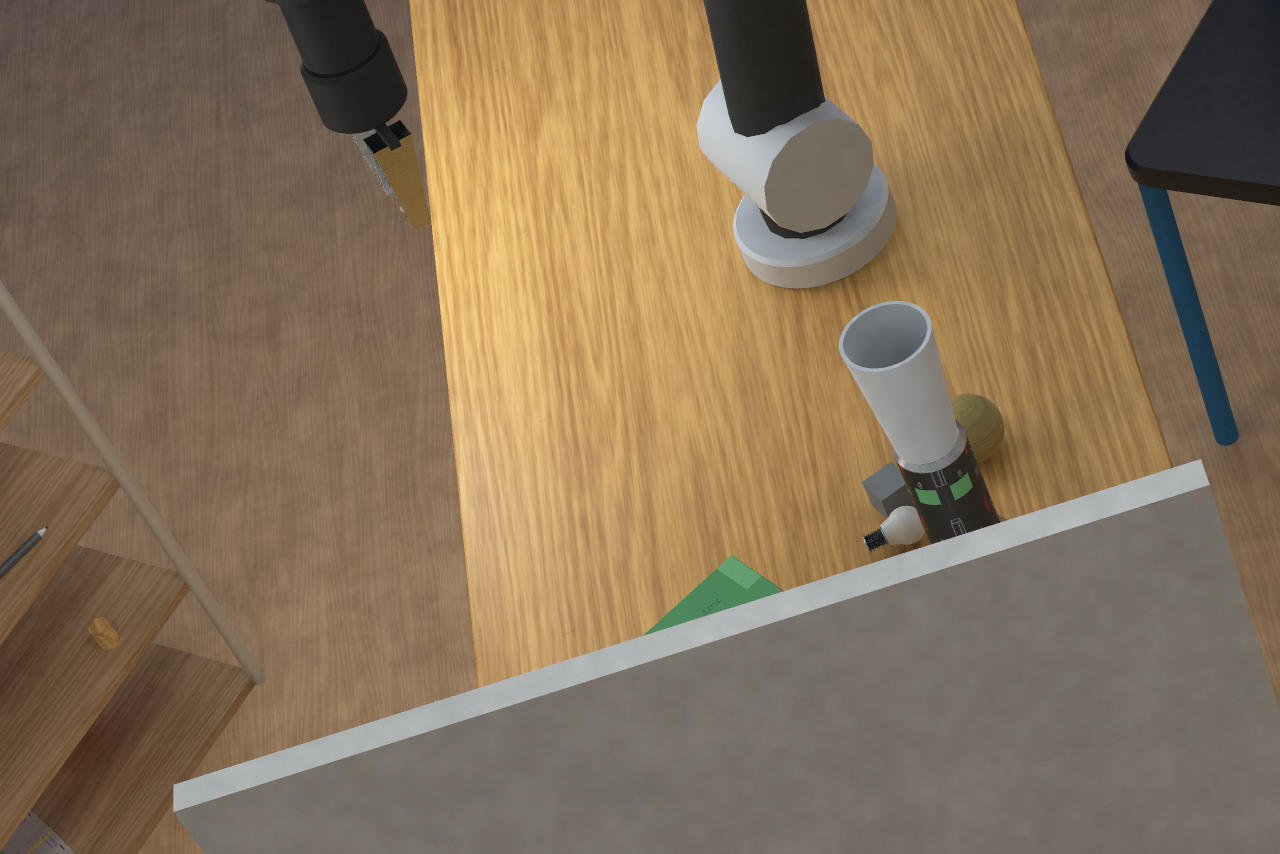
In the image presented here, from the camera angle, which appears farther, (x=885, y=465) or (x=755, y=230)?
(x=755, y=230)

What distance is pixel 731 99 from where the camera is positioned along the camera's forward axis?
2661 mm

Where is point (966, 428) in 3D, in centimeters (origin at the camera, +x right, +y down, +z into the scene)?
(26.1, 0.1, 250.8)

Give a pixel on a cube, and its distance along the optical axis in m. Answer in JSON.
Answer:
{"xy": [887, 490], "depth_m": 2.519}

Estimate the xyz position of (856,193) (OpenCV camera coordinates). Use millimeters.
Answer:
(187, -201, 2710)

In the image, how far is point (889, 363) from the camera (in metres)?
2.19

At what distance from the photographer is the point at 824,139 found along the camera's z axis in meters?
2.66

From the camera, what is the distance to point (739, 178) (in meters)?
2.70

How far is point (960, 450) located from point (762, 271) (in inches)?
23.20

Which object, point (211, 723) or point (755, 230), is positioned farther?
point (211, 723)

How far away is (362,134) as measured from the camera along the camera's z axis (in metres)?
2.54

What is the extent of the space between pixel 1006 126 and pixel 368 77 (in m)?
0.66

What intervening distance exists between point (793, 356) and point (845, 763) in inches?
36.08

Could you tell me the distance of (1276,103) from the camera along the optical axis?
3.38 metres

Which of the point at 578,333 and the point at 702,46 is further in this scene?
the point at 702,46

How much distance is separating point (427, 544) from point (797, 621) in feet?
7.62

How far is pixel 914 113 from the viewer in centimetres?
286.1

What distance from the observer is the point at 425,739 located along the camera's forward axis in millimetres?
1764
